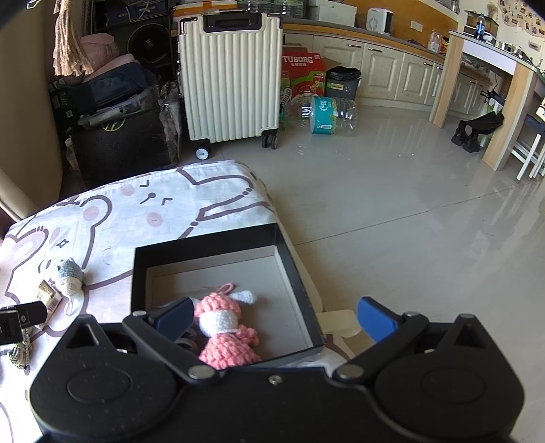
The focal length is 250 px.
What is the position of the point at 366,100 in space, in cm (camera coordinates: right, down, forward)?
(58.7, -90.1, 143.8)

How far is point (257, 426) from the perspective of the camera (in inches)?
1.57

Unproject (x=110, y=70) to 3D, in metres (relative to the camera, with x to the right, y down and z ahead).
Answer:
(-0.573, -0.570, 0.586)

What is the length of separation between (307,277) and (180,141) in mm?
740

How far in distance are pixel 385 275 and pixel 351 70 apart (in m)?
1.082

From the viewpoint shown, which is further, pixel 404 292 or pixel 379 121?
pixel 379 121

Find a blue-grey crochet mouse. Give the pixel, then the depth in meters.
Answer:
[70, 274], 0.294 meters

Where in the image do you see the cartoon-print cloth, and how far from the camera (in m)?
[143,211], 0.448 m

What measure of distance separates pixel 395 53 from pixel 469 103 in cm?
111.4

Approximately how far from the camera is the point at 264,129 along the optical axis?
0.908 metres

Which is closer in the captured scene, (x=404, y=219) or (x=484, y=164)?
(x=404, y=219)

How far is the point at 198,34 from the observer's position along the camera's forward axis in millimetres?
575

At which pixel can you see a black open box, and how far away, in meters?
(204,249), 0.337 meters

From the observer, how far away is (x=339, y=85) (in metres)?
1.094

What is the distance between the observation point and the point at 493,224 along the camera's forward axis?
75.0cm

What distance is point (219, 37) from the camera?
0.604m

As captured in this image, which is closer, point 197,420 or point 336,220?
point 197,420

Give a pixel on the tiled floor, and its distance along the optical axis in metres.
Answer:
[409,222], 0.718 metres

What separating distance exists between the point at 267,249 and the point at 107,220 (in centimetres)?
33.7

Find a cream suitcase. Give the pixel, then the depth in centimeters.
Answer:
[232,75], 71.8 centimeters

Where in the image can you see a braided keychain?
(20,351)

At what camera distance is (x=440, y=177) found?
926 millimetres

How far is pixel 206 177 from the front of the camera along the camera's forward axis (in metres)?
0.523
